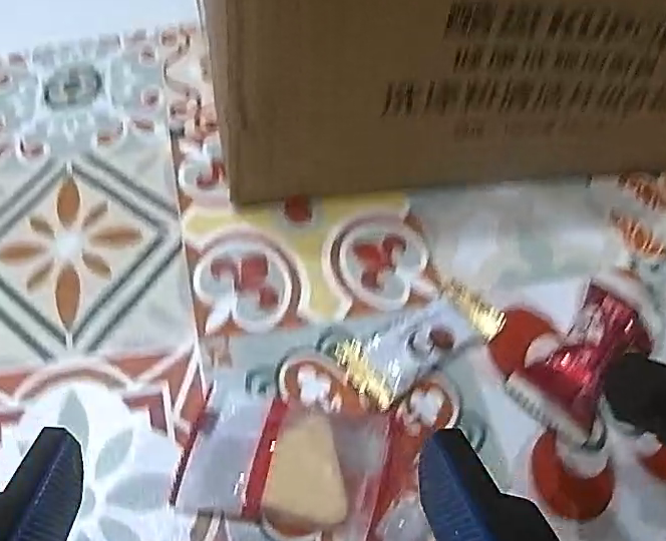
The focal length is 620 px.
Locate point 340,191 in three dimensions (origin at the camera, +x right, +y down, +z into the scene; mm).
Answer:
(3, -30, 237)

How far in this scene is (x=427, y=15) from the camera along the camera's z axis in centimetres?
17.2

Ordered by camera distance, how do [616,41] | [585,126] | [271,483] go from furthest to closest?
1. [585,126]
2. [616,41]
3. [271,483]

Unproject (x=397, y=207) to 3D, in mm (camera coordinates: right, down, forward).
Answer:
(26, -25, 245)

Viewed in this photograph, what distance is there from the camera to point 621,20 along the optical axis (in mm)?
185

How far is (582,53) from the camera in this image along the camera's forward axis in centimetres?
19.6

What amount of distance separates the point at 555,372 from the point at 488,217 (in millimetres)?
76

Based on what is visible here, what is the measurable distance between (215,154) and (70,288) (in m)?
0.083

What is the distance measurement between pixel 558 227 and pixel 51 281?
204 millimetres

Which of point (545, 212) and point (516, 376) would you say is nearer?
point (516, 376)

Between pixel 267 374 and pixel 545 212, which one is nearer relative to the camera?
pixel 267 374

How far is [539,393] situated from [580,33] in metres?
0.122

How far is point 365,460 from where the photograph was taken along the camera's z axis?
0.182 m

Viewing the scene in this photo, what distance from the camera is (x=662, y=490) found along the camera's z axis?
189 mm

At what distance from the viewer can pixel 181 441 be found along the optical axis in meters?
0.184

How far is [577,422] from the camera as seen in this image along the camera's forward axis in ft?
0.629

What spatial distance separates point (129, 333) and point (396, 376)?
3.58 inches

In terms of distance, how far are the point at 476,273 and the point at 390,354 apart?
0.184ft

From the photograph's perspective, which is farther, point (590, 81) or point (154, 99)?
point (154, 99)

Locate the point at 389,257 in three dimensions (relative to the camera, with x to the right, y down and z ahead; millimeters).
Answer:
(21, -5, 231)

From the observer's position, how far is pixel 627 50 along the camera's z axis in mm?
198

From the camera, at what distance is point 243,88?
0.602 ft

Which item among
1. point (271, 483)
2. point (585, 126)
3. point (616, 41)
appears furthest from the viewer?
point (585, 126)
